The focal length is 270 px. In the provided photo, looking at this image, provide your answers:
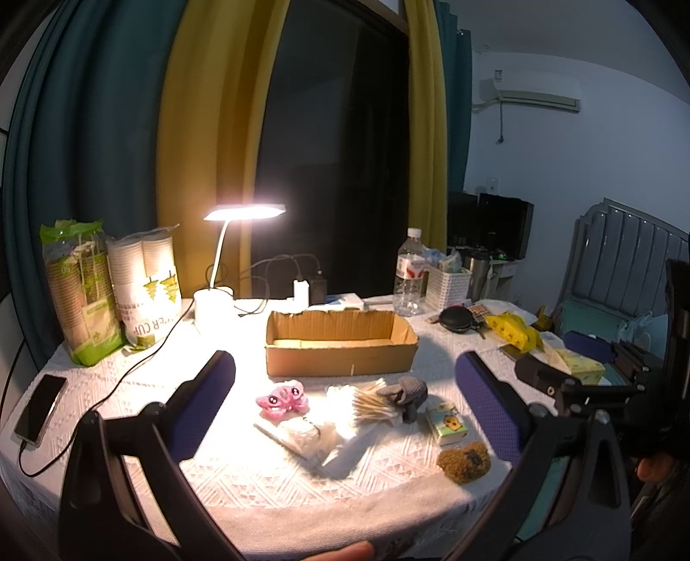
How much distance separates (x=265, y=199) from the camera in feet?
2.994

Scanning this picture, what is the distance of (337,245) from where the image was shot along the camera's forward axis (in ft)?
3.688

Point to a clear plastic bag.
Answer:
[307,435]

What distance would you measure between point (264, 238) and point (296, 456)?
2.660 ft

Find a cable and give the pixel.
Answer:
[23, 445]

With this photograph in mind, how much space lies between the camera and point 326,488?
0.229 meters

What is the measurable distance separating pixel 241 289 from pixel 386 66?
1263 mm

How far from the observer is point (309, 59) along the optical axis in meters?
0.801

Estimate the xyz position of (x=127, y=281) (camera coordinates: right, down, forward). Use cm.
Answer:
(-38.7, 0.5, 35.7)

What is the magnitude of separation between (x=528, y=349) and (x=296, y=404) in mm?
515

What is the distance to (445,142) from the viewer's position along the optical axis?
112.0 cm

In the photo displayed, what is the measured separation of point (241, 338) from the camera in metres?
0.511

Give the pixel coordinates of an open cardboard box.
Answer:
[340,343]

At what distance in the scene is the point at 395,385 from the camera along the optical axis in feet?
1.137

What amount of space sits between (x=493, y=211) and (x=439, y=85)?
44.81 inches

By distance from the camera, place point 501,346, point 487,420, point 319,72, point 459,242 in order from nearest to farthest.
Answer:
point 487,420, point 501,346, point 319,72, point 459,242

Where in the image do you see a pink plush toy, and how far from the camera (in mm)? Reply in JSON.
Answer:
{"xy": [282, 399], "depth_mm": 330}

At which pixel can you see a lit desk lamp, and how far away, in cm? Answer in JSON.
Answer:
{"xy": [241, 215], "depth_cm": 41.6}

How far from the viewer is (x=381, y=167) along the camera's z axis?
3.727 ft

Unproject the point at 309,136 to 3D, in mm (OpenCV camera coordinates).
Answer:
(-132, -561, 929)

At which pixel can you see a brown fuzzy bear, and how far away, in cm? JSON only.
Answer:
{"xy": [463, 462], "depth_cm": 22.9}

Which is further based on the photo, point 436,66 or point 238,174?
point 436,66

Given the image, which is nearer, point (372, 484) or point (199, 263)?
point (372, 484)
